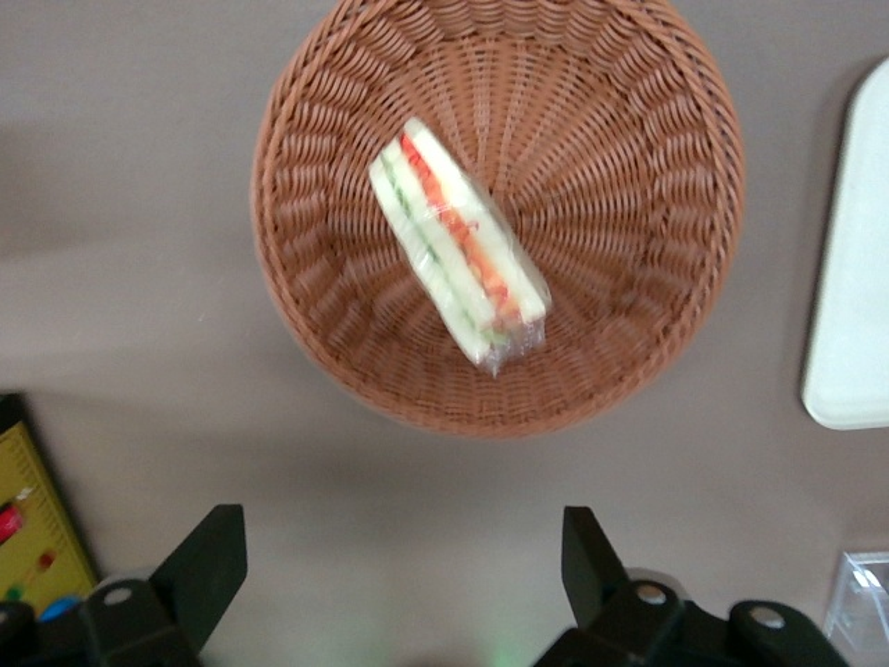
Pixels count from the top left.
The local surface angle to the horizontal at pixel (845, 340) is 1 deg.
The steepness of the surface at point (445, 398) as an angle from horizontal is 58 deg.
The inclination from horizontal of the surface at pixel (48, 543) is 89 deg.
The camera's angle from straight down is 23 deg.
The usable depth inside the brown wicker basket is 44 mm.
